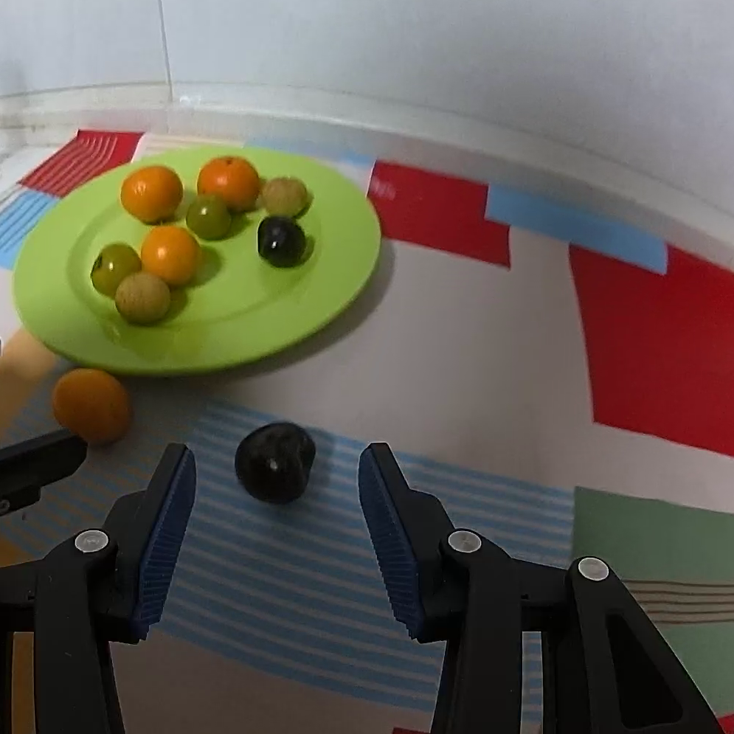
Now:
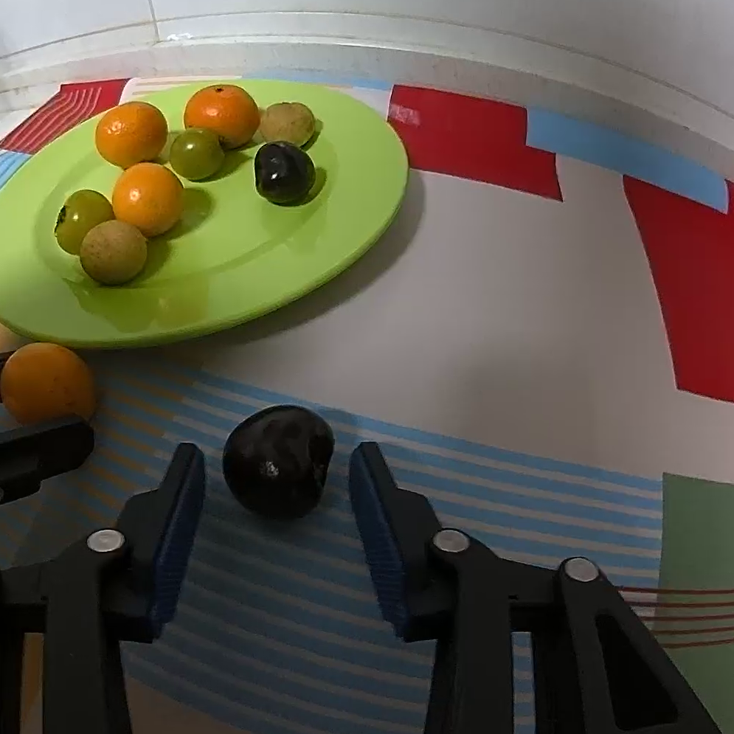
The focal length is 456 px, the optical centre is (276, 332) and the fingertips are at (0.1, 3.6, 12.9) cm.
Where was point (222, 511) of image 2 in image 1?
[229, 500]
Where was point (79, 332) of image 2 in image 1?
[111, 360]
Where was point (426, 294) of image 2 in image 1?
[390, 343]
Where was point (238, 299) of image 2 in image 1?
[243, 342]
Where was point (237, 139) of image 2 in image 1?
[241, 205]
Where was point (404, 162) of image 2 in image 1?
[378, 233]
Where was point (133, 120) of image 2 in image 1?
[156, 182]
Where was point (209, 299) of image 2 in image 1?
[217, 340]
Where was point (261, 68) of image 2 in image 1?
[260, 137]
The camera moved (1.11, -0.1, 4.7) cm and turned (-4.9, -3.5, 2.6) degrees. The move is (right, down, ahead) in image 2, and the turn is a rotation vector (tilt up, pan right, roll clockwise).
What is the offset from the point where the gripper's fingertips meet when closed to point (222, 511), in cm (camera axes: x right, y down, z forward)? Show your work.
Same point in image 1: (229, 500)
Lens distortion: small
Without the rotation = (229, 500) rotated by (4.9, 3.5, -2.6) degrees = (264, 458)
Parallax in y = 458 − 511 = -53 px
Pixels from centre = 458 − 332 = 126 px
Depth = (focal length × move down − pixels from centre × move ahead) / parallax = (456 × (-0.1) − 126 × 4.7) / (-53) = (-45.6 − 592.2) / (-53) = -637.8 / (-53) = 12.0 cm
Right of the camera ≈ -1.5 cm
Down from the camera ≈ 5.0 cm
Offset = (right, down, depth) − fingertips = (-1.5, 5.0, 12.0) − (0.1, 3.6, 12.9) = (-1.6, 1.4, -0.9) cm
Between the fingers? maybe
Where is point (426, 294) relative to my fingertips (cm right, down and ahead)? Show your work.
Same point in image 1: (390, 343)
Lens distortion: small
Without the rotation = (390, 343) rotated by (4.9, 3.5, -2.6) degrees = (420, 298)
Parallax in x = 420 − 426 = -6 px, too small to triangulate
Depth ≈ 16.3 cm
Right of the camera ≈ 5.6 cm
Down from the camera ≈ -1.4 cm
Offset = (right, down, depth) − fingertips = (5.6, -1.4, 16.3) − (0.1, 3.6, 12.9) = (5.5, -5.0, 3.4) cm
Between the fingers? no
